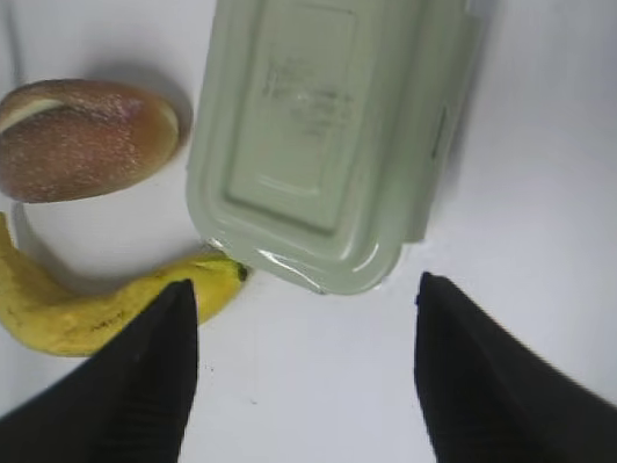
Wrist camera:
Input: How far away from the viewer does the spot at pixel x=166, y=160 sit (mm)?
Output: 312 mm
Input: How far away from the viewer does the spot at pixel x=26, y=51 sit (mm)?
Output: 368 mm
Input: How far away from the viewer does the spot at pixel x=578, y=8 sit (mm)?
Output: 229 mm
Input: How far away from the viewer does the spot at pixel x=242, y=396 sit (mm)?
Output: 323 mm
